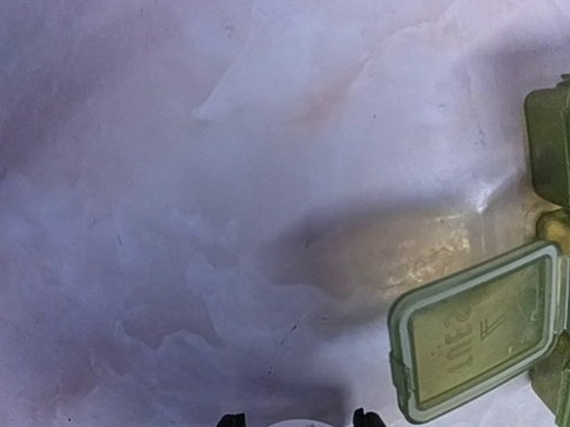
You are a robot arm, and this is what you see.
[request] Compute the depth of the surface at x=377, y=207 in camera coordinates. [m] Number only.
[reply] 0.087
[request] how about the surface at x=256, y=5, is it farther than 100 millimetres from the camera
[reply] No
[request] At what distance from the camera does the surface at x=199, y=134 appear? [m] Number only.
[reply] 0.083
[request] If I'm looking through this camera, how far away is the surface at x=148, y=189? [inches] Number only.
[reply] 3.3
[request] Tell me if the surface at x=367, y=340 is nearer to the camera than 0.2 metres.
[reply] Yes
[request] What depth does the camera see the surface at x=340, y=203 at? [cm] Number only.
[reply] 8.7
